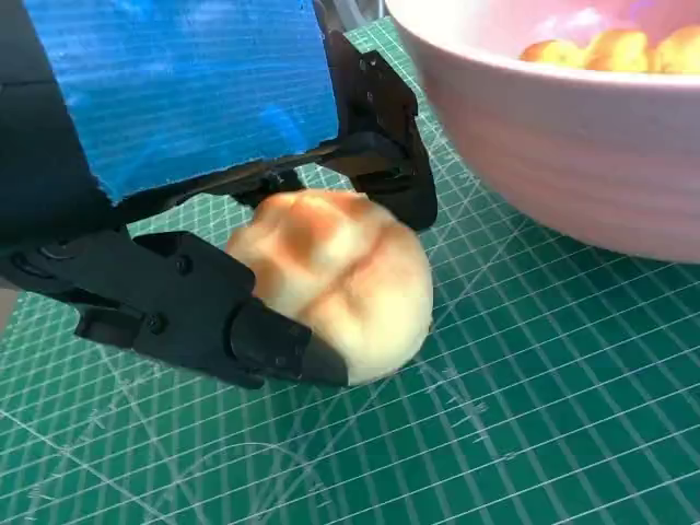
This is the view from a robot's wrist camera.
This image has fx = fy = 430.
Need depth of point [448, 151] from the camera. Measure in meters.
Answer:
Roughly 0.230 meters
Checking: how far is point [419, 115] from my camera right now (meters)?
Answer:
Roughly 0.260 meters
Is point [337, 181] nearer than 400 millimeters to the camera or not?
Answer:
Yes
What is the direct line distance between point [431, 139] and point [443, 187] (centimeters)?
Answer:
Roughly 4.2 centimeters
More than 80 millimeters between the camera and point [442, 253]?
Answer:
Yes
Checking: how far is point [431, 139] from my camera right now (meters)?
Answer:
Roughly 0.241 meters
